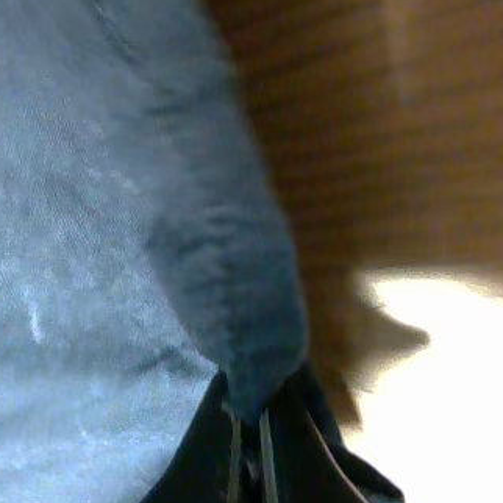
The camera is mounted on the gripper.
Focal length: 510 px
How far laterally do the gripper fingers have to travel to be aligned with the cloth at column 22, row 241? [centimetres] Answer in a sentence.
=> The off-center distance of the cloth at column 22, row 241 from the gripper centerline is 5.6 centimeters left.
How far does the hand have to reach forward to get level with the cloth at column 22, row 241? [centimetres] Answer in a sentence.
=> The along-axis distance from the fingertips to the cloth at column 22, row 241 works out to 4.0 centimeters.
in gripper-cam coordinates, is the cloth at column 22, row 241 an up move or a down move? Answer in a sentence.
=> Seen from the hand camera, aiming at the cloth at column 22, row 241 calls for a shift up.
